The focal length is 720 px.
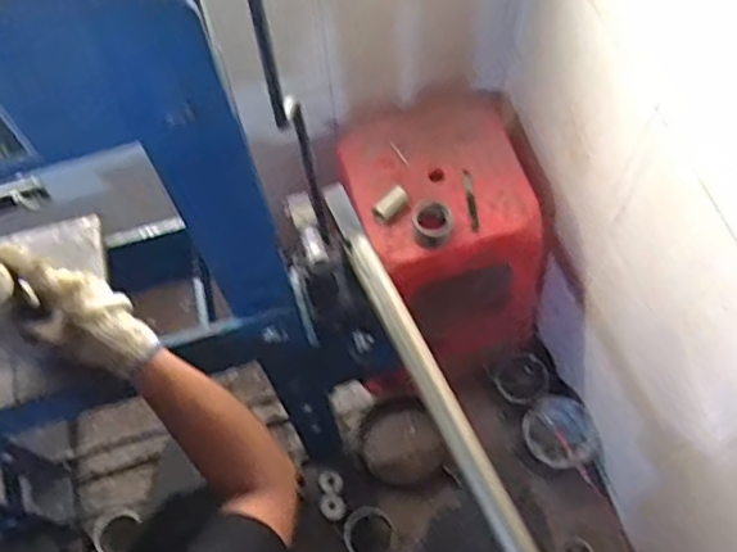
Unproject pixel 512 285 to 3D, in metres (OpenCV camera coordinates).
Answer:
(0.256, 0.017, 1.272)

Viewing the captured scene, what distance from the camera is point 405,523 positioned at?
3.991 feet

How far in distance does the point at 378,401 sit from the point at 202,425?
0.651m

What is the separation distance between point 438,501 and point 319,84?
0.710 meters

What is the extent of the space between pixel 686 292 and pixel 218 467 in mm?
556

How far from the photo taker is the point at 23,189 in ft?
1.916

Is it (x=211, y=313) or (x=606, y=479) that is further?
(x=606, y=479)

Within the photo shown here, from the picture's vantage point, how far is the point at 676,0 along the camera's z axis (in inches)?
28.27

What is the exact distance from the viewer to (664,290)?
2.882 ft

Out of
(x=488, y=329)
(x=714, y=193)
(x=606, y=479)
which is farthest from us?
(x=488, y=329)

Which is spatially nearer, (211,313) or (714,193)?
(714,193)

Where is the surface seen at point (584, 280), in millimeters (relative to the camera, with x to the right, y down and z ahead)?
(341, 7, 1134)

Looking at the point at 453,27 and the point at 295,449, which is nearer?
the point at 453,27

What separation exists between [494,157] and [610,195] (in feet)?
0.653

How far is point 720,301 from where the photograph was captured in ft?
2.504

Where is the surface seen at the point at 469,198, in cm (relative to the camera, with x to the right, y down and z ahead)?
(15.0, -11.6, 107.2)

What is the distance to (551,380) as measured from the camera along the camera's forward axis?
51.42 inches

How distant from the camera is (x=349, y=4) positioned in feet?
3.407

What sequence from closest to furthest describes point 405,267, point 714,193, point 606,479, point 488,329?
point 714,193
point 405,267
point 606,479
point 488,329

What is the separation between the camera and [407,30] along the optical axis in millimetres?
1076

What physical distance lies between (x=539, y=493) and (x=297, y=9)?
0.881m

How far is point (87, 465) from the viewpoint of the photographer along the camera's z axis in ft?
4.280

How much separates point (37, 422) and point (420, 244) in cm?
76.0
